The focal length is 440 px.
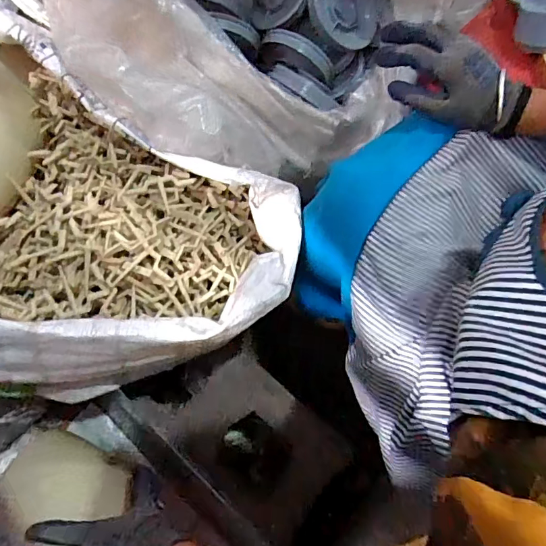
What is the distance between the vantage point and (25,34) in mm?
560

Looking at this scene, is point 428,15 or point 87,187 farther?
point 428,15

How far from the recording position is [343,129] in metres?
0.665

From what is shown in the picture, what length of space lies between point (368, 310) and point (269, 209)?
0.699 ft

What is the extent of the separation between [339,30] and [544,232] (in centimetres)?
55.6

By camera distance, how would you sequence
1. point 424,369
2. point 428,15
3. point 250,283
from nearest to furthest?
point 424,369
point 250,283
point 428,15

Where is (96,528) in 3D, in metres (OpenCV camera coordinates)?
(-0.186, 0.262, 0.526)

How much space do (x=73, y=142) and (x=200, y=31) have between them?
243mm

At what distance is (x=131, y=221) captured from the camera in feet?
1.875

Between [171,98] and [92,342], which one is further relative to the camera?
[171,98]

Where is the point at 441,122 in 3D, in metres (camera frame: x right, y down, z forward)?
(0.184, -0.167, 0.462)

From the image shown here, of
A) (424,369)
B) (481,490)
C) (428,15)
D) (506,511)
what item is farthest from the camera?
(428,15)

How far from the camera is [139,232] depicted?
56.7cm

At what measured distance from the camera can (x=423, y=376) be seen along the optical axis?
1.454ft

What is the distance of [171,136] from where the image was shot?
0.579 metres

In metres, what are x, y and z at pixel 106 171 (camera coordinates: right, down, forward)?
(-0.236, -0.147, 0.618)

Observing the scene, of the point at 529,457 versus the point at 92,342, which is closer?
the point at 529,457

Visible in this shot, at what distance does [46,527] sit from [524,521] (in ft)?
1.777

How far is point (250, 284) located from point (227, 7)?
456 millimetres

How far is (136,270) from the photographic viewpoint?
0.566 meters

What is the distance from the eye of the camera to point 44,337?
0.470 meters

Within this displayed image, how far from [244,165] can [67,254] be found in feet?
0.855

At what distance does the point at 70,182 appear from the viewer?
0.621m
